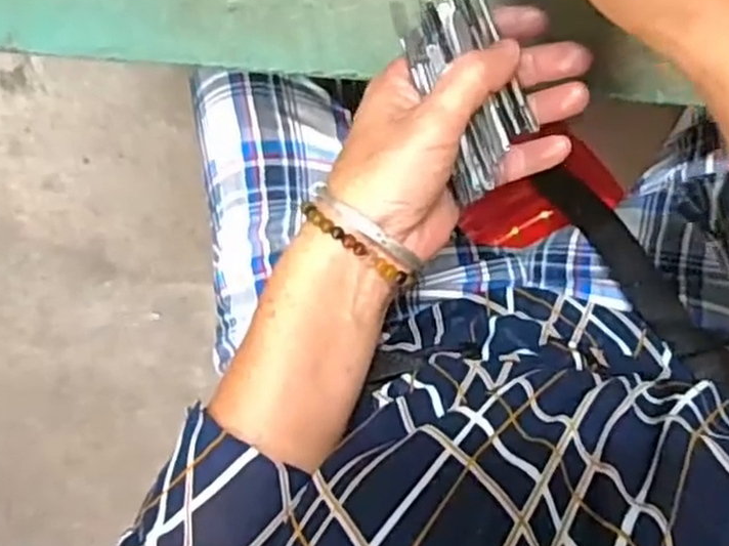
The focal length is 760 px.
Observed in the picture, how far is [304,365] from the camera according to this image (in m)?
0.334

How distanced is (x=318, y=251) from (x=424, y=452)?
3.70 inches

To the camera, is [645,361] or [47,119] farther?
[47,119]

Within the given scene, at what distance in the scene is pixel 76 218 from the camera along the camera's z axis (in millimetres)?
1062

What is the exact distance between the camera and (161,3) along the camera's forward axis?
422 mm

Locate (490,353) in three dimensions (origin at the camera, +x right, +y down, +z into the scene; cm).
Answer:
(7.0, 4.5, 41.8)

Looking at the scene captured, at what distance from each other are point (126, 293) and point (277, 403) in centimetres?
81.0

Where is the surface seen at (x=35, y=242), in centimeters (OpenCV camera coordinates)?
(-45.5, -4.2, 107.1)

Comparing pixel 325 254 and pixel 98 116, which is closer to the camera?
pixel 325 254

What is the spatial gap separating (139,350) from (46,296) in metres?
0.148

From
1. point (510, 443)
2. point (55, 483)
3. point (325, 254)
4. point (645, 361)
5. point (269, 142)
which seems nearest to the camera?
point (510, 443)

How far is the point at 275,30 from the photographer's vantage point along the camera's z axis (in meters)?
0.420

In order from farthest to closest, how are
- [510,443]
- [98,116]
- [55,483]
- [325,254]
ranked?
1. [55,483]
2. [98,116]
3. [325,254]
4. [510,443]

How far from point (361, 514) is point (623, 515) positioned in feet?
0.291

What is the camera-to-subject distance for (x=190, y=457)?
1.136ft

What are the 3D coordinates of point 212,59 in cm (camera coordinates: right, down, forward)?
(-8.4, -11.8, 42.8)

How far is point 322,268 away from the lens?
32.4 centimetres

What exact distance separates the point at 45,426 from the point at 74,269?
250 mm

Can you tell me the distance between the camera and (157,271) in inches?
43.39

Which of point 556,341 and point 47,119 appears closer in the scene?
point 556,341

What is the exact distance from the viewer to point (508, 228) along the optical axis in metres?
0.568

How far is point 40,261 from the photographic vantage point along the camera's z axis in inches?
42.50

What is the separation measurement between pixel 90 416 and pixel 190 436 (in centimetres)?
86.1
